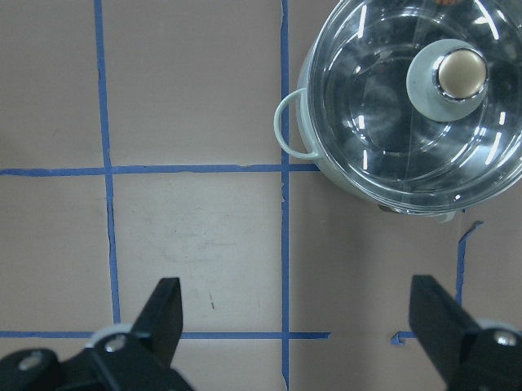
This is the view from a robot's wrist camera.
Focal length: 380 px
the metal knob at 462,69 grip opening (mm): 38
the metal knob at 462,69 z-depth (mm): 299
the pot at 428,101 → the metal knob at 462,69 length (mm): 34
